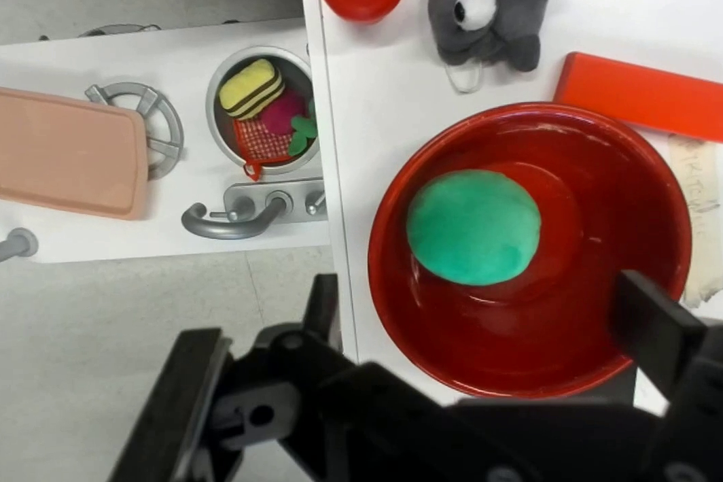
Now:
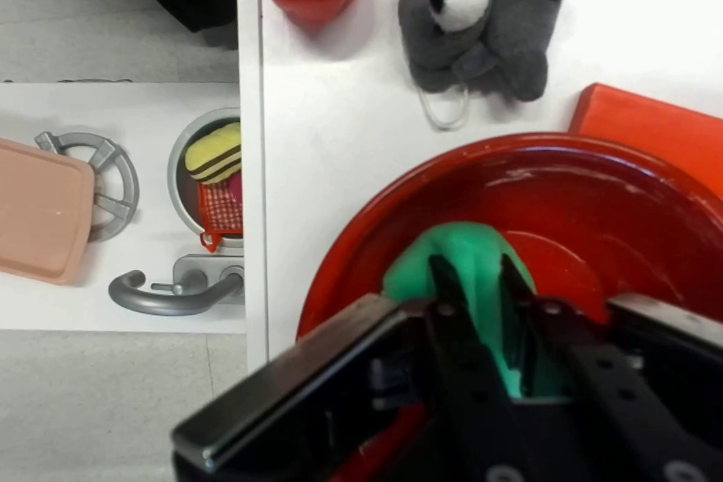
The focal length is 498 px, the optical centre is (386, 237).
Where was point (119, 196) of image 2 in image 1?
[167, 137]
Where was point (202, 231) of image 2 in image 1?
[244, 162]
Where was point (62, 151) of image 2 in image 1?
[110, 101]
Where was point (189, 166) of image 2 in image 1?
[225, 105]
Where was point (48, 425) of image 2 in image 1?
[118, 338]
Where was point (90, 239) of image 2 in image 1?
[148, 178]
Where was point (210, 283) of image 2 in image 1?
[258, 207]
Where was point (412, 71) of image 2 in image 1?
[439, 51]
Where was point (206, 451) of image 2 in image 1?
on the gripper
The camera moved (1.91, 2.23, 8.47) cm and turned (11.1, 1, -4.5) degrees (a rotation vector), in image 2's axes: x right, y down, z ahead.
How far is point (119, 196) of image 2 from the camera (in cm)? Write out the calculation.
In image 1: (167, 137)
Lens distortion: small
Without the rotation = (167, 137) rotated by (-11.1, -1, 4.5) degrees = (166, 217)
Parallax in x = 166 - 119 = 47 px
Pixels from centre = 166 - 386 = -220 px
Depth = (focal length * move right - pixels from centre * move ahead) / parallax = (498 * 1.91 - (-220) * 8.47) / 47 = (951.18 - (-1863.4)) / 47 = 2814.58 / 47 = 59.9 cm
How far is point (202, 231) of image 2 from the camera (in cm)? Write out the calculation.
In image 1: (244, 162)
Lens distortion: small
Without the rotation = (244, 162) rotated by (-11.1, -1, 4.5) degrees = (239, 248)
Parallax in x = 239 - 202 = 37 px
Pixels from centre = 239 - 386 = -147 px
Depth = (focal length * move right - pixels from centre * move ahead) / parallax = (498 * 1.91 - (-147) * 8.47) / 37 = (951.18 - (-1245.09)) / 37 = 2196.27 / 37 = 59.4 cm
